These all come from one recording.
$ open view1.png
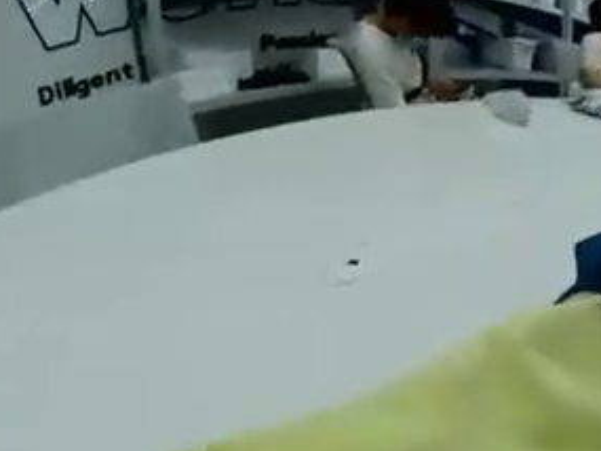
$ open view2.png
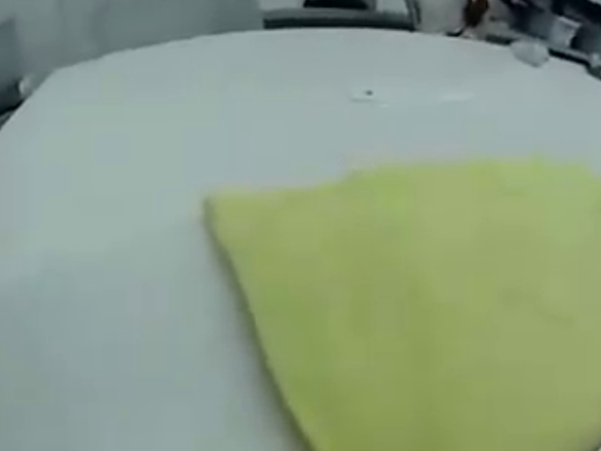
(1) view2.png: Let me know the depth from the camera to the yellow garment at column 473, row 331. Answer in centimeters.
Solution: 16.4
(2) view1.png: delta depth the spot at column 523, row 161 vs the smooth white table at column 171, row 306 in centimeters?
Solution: 29.4
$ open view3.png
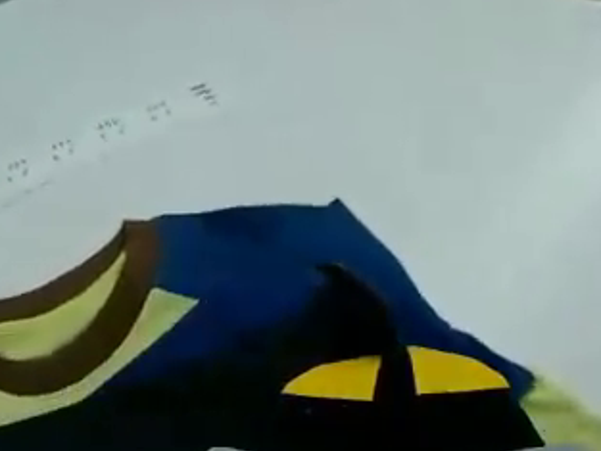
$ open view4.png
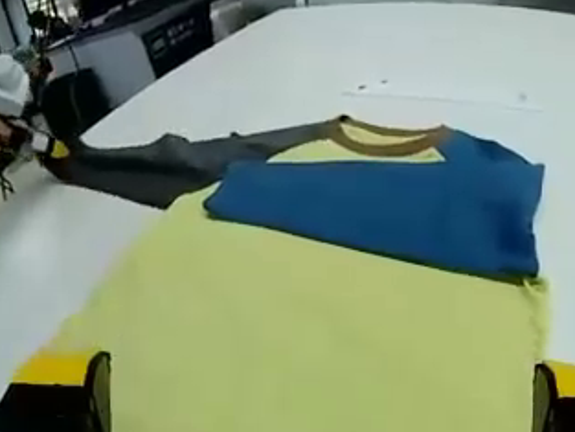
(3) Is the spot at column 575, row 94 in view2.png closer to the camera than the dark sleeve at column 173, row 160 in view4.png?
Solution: No
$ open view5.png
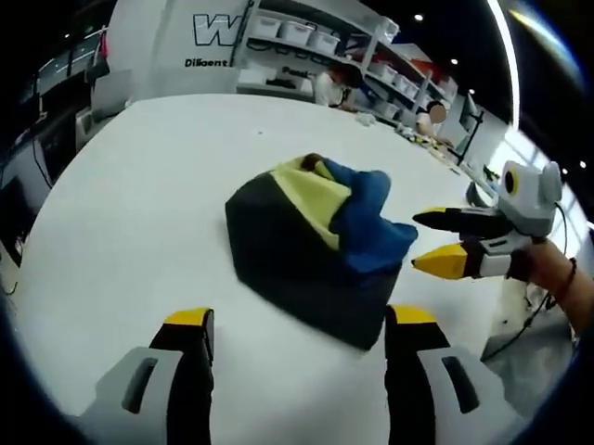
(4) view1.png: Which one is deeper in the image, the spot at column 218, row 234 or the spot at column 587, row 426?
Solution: spot at column 218, row 234
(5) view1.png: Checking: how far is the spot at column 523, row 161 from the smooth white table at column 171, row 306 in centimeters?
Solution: 56.9
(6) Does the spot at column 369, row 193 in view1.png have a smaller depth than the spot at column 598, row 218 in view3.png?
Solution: No
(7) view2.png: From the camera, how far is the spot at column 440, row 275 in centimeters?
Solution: 19.5
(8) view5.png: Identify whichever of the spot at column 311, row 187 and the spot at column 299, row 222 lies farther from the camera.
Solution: spot at column 311, row 187
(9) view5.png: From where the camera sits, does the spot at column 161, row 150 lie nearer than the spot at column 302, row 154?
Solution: Yes
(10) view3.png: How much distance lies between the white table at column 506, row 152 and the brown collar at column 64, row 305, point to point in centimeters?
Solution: 31.1
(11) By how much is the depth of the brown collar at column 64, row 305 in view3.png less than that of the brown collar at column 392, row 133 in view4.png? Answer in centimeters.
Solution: 22.7
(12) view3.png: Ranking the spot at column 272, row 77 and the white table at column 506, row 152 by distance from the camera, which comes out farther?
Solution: spot at column 272, row 77
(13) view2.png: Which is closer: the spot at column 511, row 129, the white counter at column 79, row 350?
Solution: white counter at column 79, row 350
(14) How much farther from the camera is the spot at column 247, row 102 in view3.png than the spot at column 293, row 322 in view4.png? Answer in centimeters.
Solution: 4.7
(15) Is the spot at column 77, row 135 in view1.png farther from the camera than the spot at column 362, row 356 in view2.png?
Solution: Yes
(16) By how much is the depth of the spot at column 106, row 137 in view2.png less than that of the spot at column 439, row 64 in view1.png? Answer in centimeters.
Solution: 206.7
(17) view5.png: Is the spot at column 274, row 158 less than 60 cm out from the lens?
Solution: Yes
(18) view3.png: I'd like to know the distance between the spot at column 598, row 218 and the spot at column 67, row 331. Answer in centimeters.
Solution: 33.4
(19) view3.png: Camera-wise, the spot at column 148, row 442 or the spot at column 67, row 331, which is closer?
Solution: spot at column 148, row 442
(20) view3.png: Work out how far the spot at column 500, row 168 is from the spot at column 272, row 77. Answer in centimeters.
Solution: 20.4
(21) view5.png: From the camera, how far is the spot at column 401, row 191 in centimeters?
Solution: 39.5
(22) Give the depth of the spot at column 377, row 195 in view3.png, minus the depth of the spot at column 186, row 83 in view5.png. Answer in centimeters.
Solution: -42.1
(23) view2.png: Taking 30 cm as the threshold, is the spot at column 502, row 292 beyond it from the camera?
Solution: No
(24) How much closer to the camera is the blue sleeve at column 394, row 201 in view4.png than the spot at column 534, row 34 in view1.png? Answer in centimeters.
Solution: 294.0
